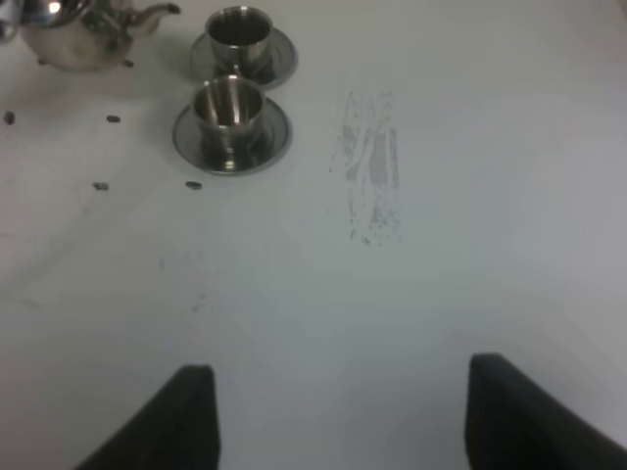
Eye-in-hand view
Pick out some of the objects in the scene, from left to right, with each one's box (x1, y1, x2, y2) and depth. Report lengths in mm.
stainless steel saucer: [173, 99, 292, 175]; 484 mm
stainless steel saucer: [191, 28, 298, 89]; 550 mm
stainless steel cup: [191, 75, 265, 169]; 488 mm
stainless steel cup: [205, 6, 273, 77]; 543 mm

